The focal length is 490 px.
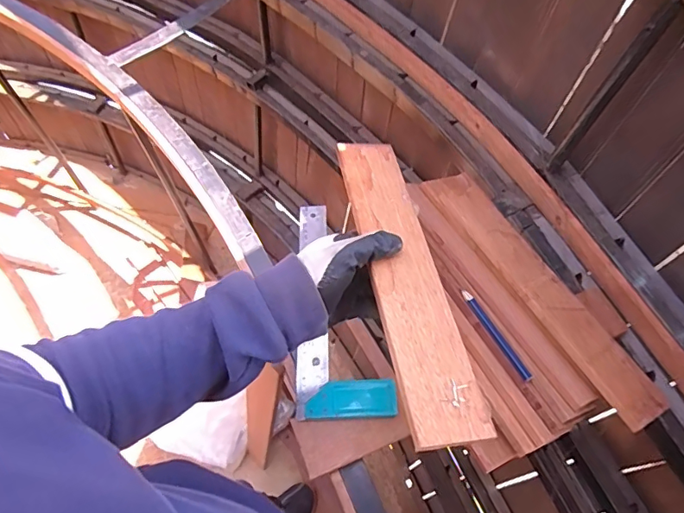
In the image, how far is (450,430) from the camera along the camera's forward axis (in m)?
0.372

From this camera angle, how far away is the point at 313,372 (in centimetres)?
55.9

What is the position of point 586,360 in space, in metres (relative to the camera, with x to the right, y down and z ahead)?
(0.254, 0.108, 0.503)

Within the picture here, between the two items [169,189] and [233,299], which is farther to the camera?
[169,189]

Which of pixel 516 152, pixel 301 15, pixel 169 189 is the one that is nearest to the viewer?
pixel 516 152

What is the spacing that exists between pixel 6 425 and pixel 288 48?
100.0cm

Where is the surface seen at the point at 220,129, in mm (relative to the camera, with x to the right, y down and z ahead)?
(-342, -357, 1370)

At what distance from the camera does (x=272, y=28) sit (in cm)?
104.0

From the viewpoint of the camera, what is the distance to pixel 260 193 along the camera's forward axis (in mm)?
1341

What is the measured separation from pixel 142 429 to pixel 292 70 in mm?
889

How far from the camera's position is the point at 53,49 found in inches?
33.25

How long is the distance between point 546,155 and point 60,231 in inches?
59.55

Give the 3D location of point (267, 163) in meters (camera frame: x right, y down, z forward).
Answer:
(-0.203, -0.252, 1.317)

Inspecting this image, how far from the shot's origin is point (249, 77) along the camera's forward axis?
1124 mm

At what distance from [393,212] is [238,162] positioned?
0.950 m

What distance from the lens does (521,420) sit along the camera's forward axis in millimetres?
479

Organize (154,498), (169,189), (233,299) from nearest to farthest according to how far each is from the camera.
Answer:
1. (154,498)
2. (233,299)
3. (169,189)

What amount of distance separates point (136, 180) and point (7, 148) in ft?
1.723

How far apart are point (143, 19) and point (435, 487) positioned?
1.407m

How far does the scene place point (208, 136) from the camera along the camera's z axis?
1413 mm

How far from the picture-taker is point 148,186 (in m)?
1.696

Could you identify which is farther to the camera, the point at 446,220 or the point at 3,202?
the point at 3,202

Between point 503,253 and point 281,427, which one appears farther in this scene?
point 281,427
